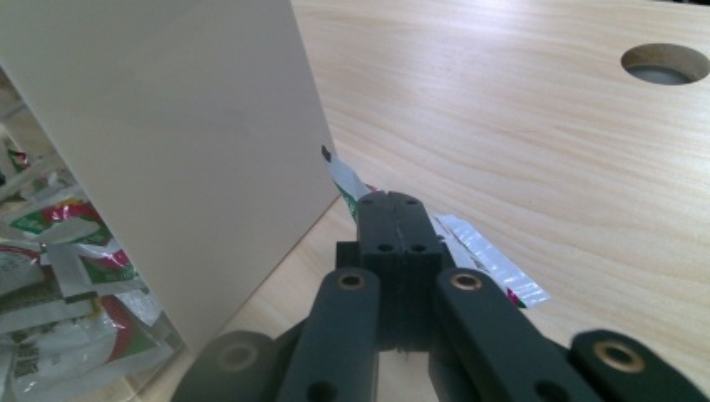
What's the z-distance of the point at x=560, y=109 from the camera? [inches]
I'd say 9.5in.
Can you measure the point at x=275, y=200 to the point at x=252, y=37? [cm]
Looks like 7.7cm.
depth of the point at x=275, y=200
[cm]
Its depth is about 18.3cm.
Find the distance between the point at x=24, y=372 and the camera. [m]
Close to 0.147m.
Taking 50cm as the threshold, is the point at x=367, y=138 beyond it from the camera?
no
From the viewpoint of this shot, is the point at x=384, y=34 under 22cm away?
no
